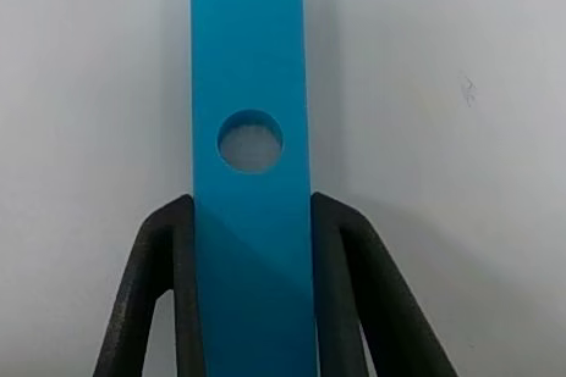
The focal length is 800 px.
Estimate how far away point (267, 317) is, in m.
0.117
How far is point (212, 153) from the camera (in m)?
0.120
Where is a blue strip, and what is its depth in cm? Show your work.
Position in the image: (248, 59)
Edge pixels: (192, 179), (309, 174)
Apparent size = sqrt((309 - 192)^2 + (179 - 174)^2) = 117 px
Real size ≈ 1.7 cm
Depth = focal length * real size / apparent size = 800 * 1.7 / 117 = 11.6 cm
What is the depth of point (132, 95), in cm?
12.5
